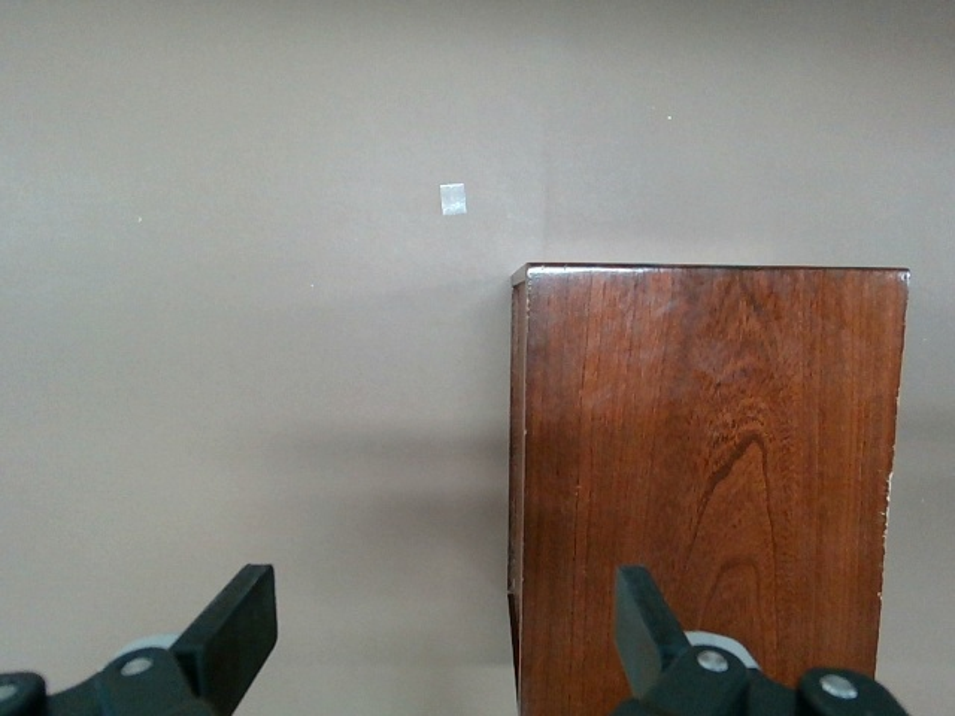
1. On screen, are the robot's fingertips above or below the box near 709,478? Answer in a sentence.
The robot's fingertips appear below the box near 709,478 in the shot.
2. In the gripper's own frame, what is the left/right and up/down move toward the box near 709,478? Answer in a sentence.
The in-plane displacement from the gripper axis to the box near 709,478 amounts to 166mm to the right and 36mm down.
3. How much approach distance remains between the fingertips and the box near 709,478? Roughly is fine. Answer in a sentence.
The along-axis distance from the fingertips to the box near 709,478 works out to 229mm.
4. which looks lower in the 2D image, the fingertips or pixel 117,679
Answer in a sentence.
Pixel 117,679 is lower in the 2D image.
